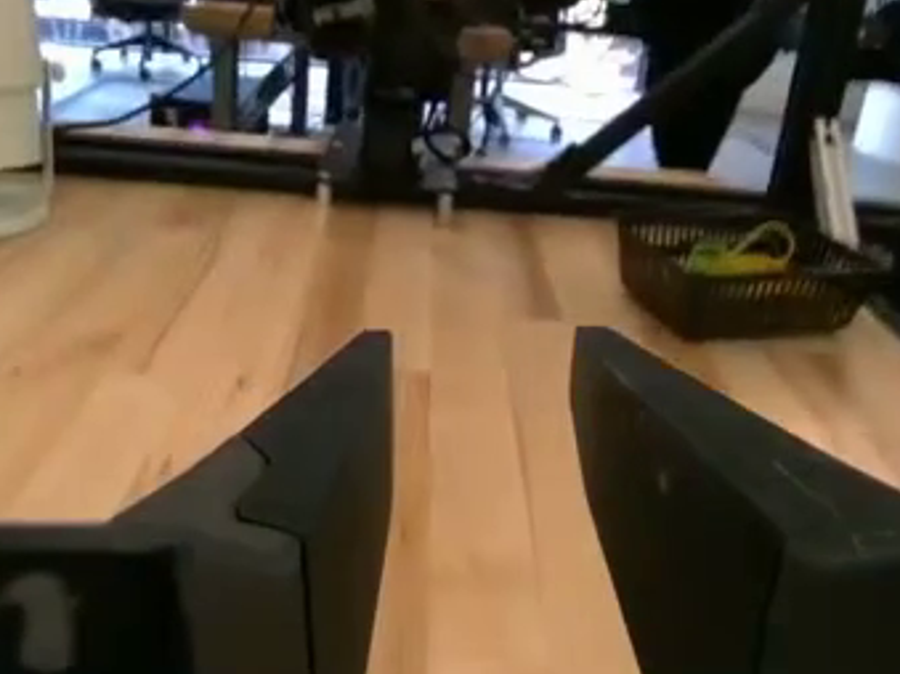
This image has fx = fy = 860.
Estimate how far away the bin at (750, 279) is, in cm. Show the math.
Real span: about 17.0 cm
Opposite edges: (622, 279), (880, 279)
Span in the image = 880 - 622 = 258 px
Distance from the camera = focal length * real span / span in the image = 860 * 17.0 / 258 = 56.7 cm
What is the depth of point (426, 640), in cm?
31.1
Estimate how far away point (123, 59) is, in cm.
436.7
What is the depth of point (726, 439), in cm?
7.5
